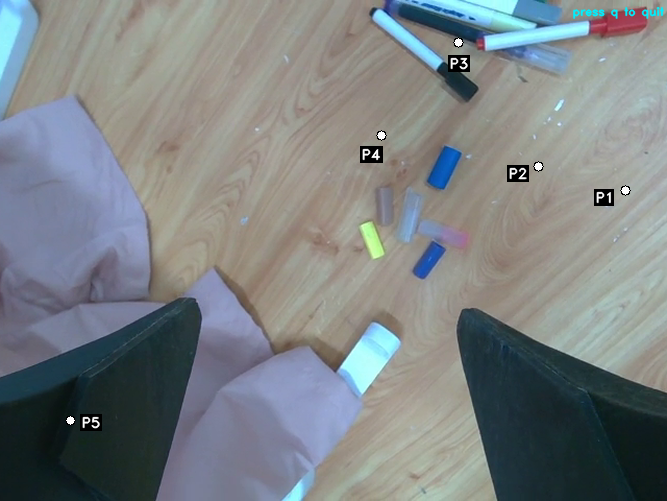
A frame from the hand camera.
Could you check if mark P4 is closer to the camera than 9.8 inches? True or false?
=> False.
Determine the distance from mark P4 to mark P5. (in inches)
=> 12.9
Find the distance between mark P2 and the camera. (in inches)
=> 13.1
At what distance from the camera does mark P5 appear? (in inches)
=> 3.0
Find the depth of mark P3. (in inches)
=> 13.4
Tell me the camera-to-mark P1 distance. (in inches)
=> 12.5
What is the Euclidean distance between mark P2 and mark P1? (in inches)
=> 2.4
